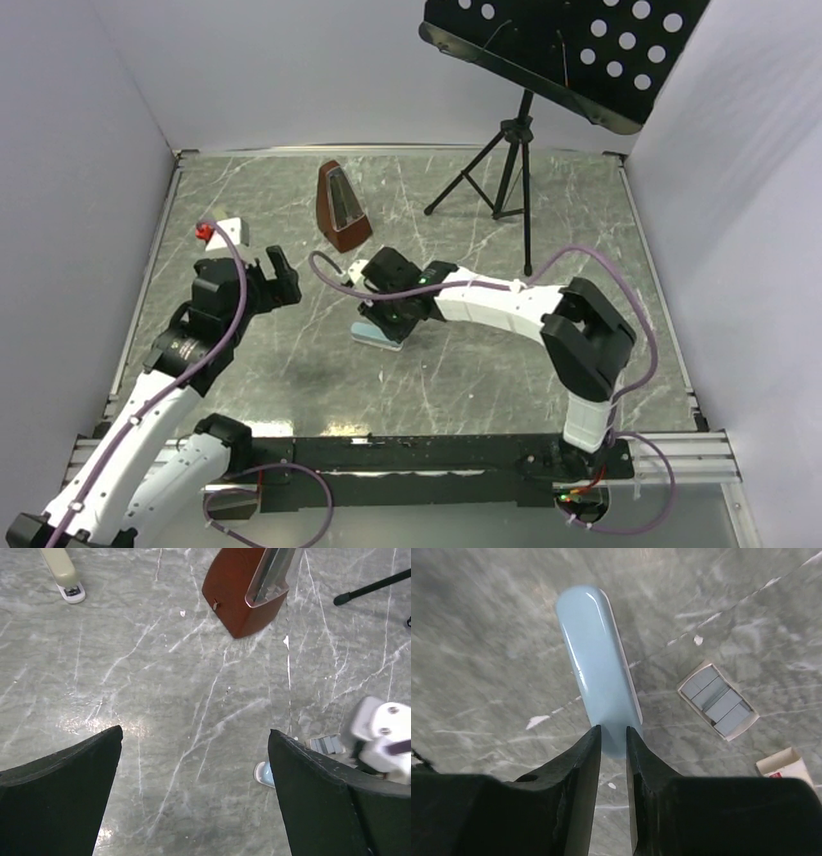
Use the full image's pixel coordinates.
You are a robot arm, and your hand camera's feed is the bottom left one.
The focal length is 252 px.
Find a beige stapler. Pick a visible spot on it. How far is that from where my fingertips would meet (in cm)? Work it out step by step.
Where the fingertips would meet: at (194, 733), depth ~ 14.9 cm
Beige stapler: at (63, 570), depth ~ 30.6 cm
Ahead = object depth - fingertip depth = 30.6 - 14.9 = 15.7 cm
Right of the fingertips ~ -16.8 cm
Down from the fingertips ~ -18.1 cm
Distance = sqrt(ahead**2 + right**2 + down**2) = sqrt(15.7**2 + (-16.8)**2 + (-18.1)**2) = 29.3 cm
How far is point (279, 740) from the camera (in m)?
0.127
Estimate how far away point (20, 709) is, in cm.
30.5
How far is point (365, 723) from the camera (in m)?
0.180
